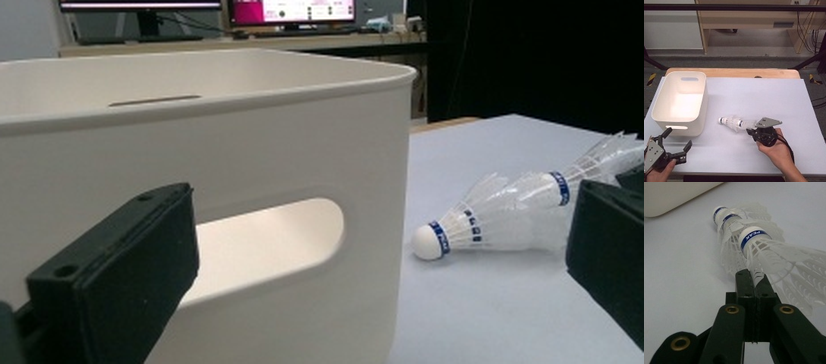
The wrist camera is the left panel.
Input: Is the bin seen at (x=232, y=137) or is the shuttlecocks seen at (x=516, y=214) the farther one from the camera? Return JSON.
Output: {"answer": "shuttlecocks"}
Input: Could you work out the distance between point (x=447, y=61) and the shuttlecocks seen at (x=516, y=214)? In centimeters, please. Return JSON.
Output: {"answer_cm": 143.2}
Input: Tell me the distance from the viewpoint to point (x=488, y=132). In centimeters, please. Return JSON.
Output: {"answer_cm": 59.2}
